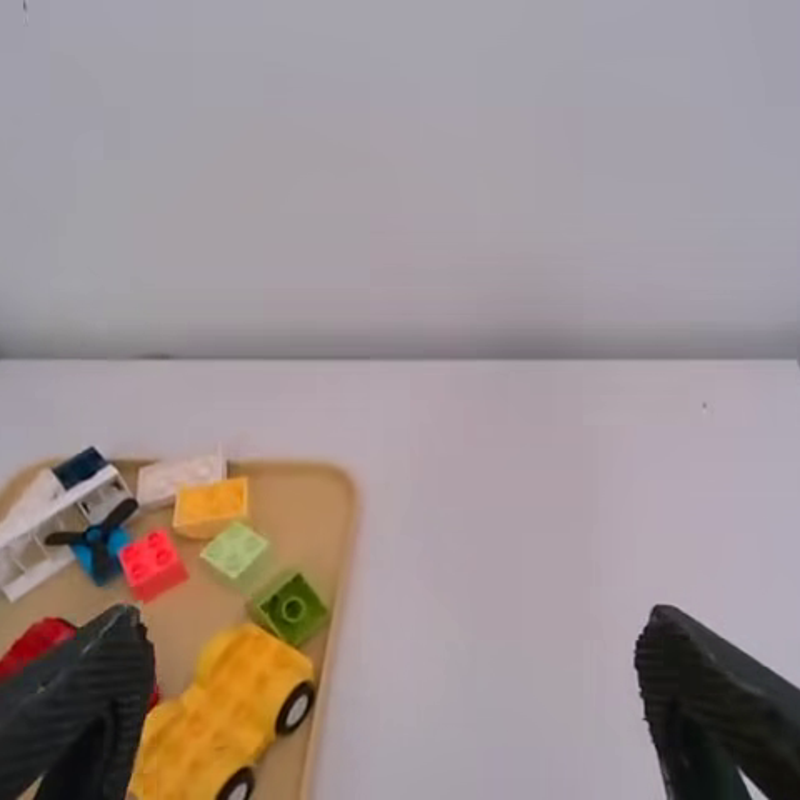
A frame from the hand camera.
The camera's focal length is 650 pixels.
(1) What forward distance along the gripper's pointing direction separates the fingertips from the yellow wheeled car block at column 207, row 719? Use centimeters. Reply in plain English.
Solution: Along the tool axis, the yellow wheeled car block at column 207, row 719 sits beyond the tool tip by 15.2 cm.
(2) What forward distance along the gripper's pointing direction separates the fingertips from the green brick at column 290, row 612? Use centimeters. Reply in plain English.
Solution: Along the tool axis, the green brick at column 290, row 612 sits beyond the tool tip by 21.6 cm.
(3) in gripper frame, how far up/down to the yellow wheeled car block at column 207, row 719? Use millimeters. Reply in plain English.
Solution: The TCP, moving up or down in the gripper's own frame to center on the yellow wheeled car block at column 207, row 719, needs to go 210 mm down.
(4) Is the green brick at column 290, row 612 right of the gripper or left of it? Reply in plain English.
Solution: With respect to the fingers, the green brick at column 290, row 612 is located on the left.
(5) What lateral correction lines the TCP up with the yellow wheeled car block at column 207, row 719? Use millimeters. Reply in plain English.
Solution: Centering the tool tip on the yellow wheeled car block at column 207, row 719 calls for a sideways translation of 89 mm left.
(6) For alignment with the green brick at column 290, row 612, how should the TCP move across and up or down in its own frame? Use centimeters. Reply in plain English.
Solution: To center the green brick at column 290, row 612 on the tool axis, the gripper moves 5.5 cm left and 20.1 cm down.
